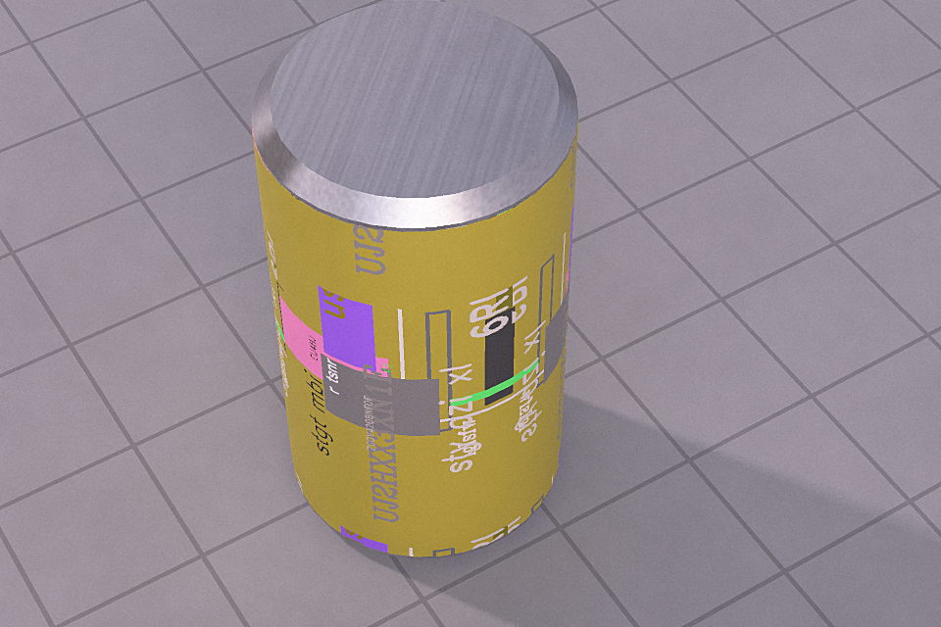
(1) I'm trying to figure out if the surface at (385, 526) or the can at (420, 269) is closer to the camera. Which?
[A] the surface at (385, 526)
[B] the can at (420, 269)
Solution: [B]
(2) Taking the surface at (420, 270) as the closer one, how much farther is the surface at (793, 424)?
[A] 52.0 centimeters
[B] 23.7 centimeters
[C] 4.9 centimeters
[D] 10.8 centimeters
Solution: [D]
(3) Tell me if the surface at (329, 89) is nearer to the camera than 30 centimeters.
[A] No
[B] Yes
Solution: [A]
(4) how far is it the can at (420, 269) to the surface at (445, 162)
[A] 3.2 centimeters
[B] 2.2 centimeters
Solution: [B]
